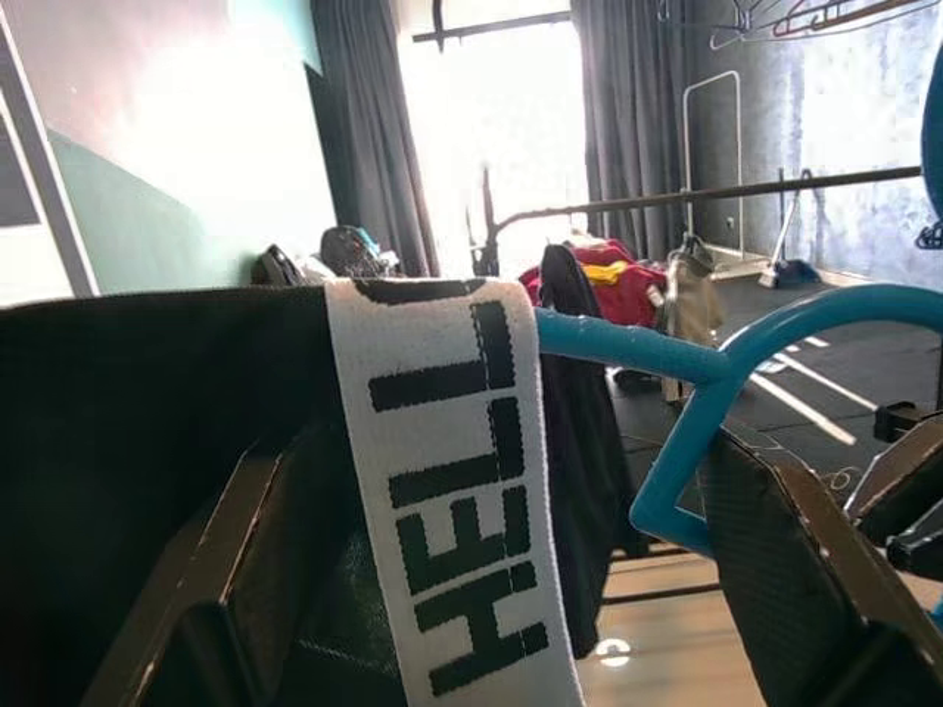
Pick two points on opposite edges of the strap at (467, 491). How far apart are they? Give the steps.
Physical size ≈ 2.8 cm
Edge pixels: (364, 504), (546, 482)
Size in pixels = sqrt((546 - 364)^2 + (504 - 482)^2) = 183 px
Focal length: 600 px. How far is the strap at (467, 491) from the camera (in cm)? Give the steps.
Depth = focal length * physical size / size in pixels = 600 * 2.8 / 183 = 9.2 cm
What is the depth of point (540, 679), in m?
0.110
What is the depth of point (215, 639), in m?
0.063
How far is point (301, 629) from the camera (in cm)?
8.7
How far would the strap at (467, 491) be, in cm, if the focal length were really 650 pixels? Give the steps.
Depth = focal length * physical size / size in pixels = 650 * 2.8 / 183 = 9.9 cm
